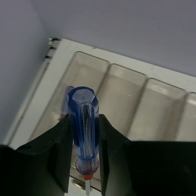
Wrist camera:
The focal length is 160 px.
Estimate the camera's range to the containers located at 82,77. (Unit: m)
Approximately 0.378 metres
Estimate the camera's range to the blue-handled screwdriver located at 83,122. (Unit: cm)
Approximately 11.8 centimetres
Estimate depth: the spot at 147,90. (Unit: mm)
Approximately 367 millimetres
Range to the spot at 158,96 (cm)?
Approximately 36.1 centimetres
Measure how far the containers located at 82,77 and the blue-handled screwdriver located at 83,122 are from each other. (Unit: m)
Approximately 0.270 metres
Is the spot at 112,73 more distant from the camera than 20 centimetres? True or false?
True
